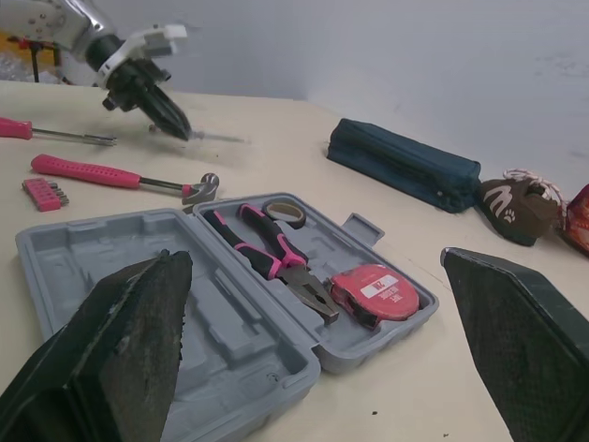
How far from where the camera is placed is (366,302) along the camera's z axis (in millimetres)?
258

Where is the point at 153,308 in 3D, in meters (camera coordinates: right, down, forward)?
(-0.028, 0.017, 0.071)

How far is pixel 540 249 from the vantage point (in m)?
0.467

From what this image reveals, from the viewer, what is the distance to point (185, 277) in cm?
9.7

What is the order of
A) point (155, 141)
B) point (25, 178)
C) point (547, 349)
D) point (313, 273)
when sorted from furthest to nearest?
point (155, 141) > point (25, 178) > point (313, 273) > point (547, 349)

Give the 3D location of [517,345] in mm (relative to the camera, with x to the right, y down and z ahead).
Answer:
(42, 23, 69)

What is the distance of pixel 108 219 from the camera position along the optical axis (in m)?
0.282

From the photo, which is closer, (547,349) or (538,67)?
(547,349)

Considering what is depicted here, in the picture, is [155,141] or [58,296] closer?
[58,296]

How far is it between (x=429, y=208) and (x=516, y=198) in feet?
0.353

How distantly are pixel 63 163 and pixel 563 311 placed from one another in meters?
0.416

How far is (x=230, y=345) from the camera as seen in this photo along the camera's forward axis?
8.27 inches

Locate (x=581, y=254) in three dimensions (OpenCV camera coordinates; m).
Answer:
(0.378, 0.044, 0.480)

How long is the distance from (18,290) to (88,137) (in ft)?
0.879

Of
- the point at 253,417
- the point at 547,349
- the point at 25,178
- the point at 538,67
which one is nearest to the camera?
the point at 547,349

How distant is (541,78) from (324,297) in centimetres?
58.0

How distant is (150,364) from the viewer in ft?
0.226

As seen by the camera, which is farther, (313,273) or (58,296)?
(313,273)

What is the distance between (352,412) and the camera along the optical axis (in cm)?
20.2

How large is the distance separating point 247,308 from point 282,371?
0.049 metres

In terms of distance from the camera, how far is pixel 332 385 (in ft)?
0.704

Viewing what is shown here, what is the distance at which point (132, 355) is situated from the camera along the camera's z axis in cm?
6.1

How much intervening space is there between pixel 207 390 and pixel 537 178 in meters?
0.502
